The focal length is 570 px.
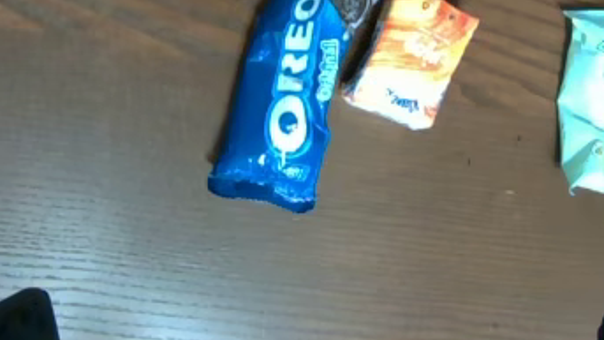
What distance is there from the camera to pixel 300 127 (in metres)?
0.301

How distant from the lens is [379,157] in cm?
34.8

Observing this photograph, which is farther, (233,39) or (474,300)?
(474,300)

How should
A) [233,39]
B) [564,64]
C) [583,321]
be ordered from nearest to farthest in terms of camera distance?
[233,39], [564,64], [583,321]

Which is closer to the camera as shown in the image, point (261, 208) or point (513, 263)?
point (261, 208)

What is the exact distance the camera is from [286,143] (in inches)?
11.87

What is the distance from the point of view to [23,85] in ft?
0.965

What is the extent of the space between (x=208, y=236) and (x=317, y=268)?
0.069 metres

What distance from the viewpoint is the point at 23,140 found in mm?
299

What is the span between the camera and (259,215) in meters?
0.336

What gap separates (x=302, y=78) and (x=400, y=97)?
0.186 feet

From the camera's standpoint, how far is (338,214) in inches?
13.69

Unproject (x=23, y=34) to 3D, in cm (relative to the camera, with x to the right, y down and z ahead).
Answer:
(-14.1, -6.9, 29.0)

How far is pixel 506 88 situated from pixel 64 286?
0.939ft

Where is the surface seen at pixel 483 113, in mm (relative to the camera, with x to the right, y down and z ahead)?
(116, -36, 360)

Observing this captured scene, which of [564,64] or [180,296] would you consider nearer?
[180,296]

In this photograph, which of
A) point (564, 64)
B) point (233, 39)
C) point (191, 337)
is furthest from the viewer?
point (564, 64)

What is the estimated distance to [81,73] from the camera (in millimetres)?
300

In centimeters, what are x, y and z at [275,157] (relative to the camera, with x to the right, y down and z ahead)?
(-1.3, -0.7, 30.3)

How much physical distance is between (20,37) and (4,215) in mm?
92

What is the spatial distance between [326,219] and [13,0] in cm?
20.6

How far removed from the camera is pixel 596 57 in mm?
345
